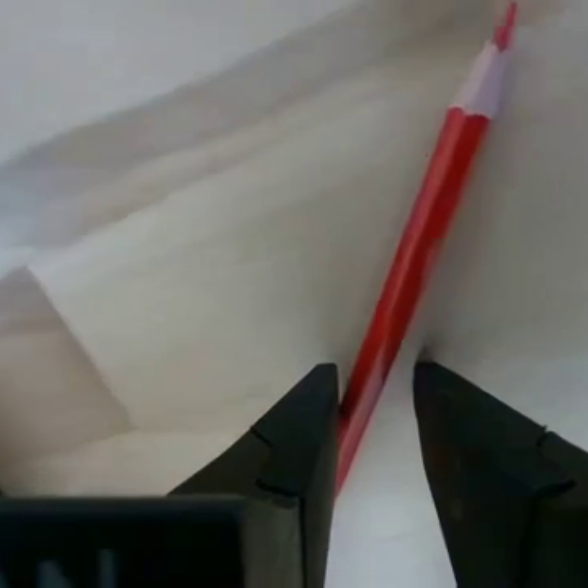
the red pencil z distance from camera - 8.3 cm
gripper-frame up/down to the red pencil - up: 5.5 cm
